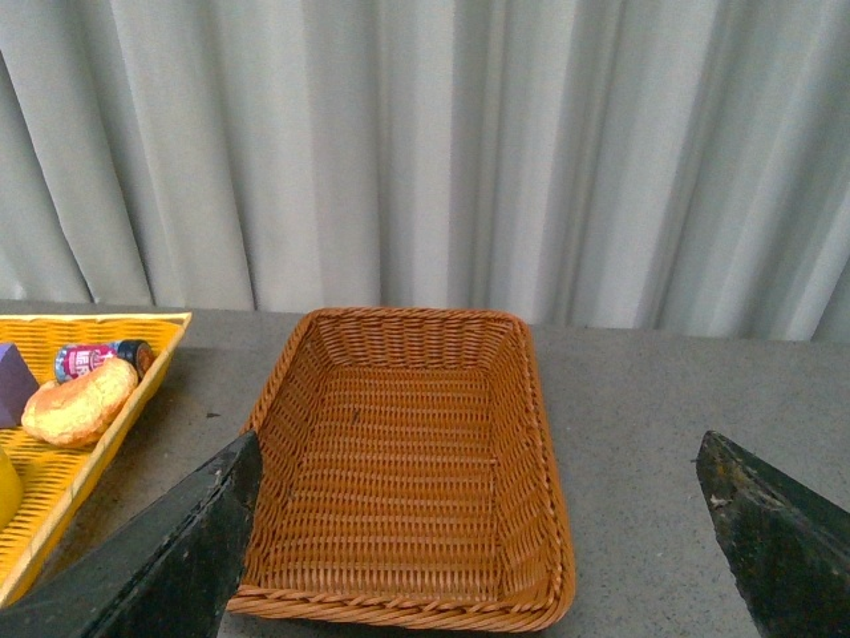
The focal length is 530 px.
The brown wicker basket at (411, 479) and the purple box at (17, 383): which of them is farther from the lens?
The purple box
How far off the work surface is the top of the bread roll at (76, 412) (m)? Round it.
0.06 m
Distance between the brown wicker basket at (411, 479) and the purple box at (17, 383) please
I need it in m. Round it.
0.40 m
